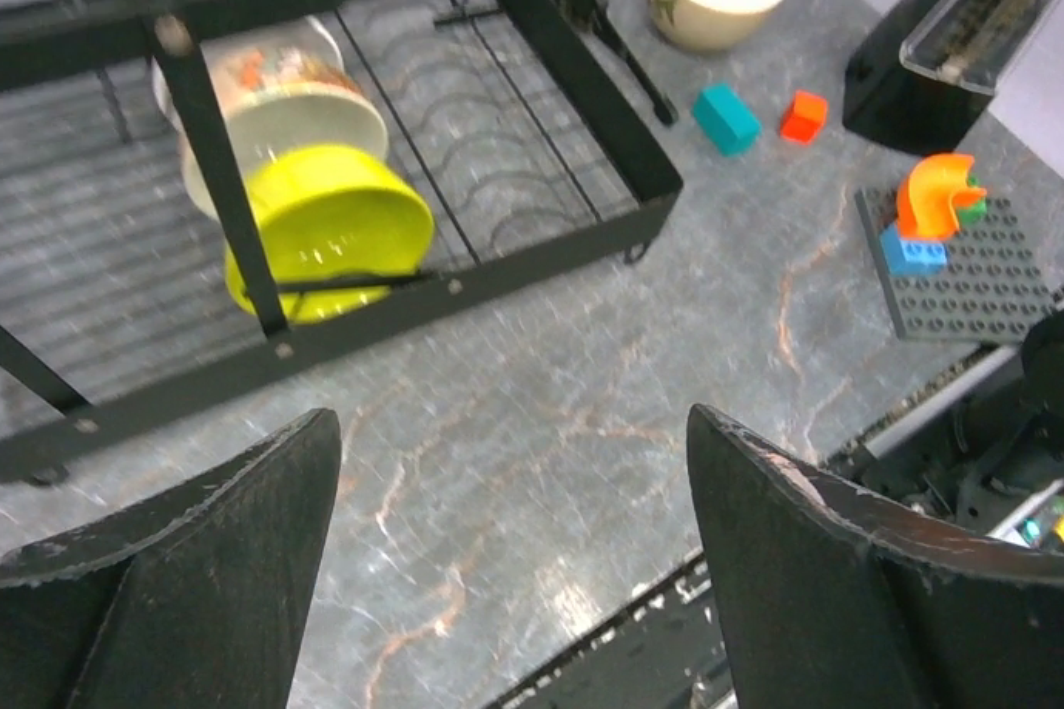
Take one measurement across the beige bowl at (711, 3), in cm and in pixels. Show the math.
True size ≈ 9.3 cm
Opposite edges: (649, 10), (771, 10)
Size in pixels = 771 − 649 = 122 px
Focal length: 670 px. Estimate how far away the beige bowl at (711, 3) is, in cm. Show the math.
Distance = focal length × true size / size in pixels = 670 × 9.3 / 122 = 51.1 cm
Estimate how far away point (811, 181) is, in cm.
51.6
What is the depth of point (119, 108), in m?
0.458
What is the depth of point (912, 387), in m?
0.445
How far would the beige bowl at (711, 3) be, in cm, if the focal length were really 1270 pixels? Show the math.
Distance = focal length × true size / size in pixels = 1270 × 9.3 / 122 = 96.8 cm
